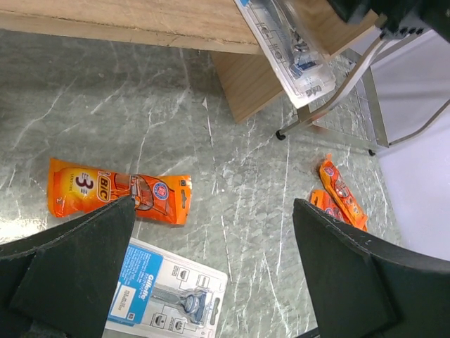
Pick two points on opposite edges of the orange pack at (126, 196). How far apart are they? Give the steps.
Real size ≈ 17.7 cm
Endpoints: (48, 186), (189, 204)
Size in the image = √((189 - 48)² + (204 - 186)²) = 142 px
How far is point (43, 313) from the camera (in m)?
0.075
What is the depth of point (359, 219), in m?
0.623
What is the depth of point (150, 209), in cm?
35.4
